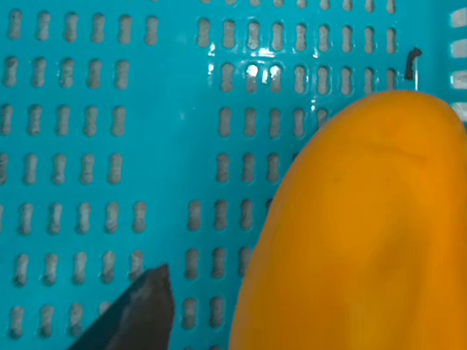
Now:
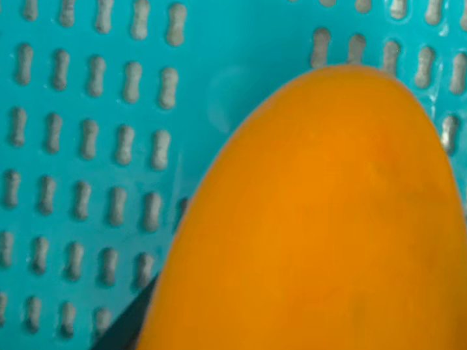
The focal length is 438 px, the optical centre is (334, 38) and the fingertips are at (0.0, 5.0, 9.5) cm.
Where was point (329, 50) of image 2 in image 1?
[233, 77]
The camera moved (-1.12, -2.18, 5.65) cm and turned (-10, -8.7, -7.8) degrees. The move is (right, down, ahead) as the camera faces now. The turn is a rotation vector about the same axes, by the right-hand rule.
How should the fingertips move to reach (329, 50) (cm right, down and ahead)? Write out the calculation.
Same point in image 1: (233, 77)
Lens distortion: small
Corrected for the turn = (233, 77) rotated by (10, 8.7, 7.8) degrees = (302, -9)
Parallax in y = -9 − 50 = -59 px
Pixels from centre = -9 − 38 = -47 px
Depth = (focal length × move down − pixels from centre × move ahead) ÷ parallax = (438 × (-2.18) − (-47) × 5.65) ÷ (-59) = (-954.84 − (-265.55)) ÷ (-59) = -689.29 ÷ (-59) = 11.7 cm
Right of the camera = (x − centre x) × depth ÷ focal length = (329 − 334) × 11.7 ÷ 438 = -0.1 cm
Down from the camera = (y − centre y) × depth ÷ focal length = (50 − 38) × 11.7 ÷ 438 = 0.3 cm
Offset = (right, down, depth) − fingertips = (-0.1, 0.3, 11.7) − (0.0, 5.0, 9.5) = (-0.1, -4.7, 2.2) cm
Is that point where the fingertips would close? no
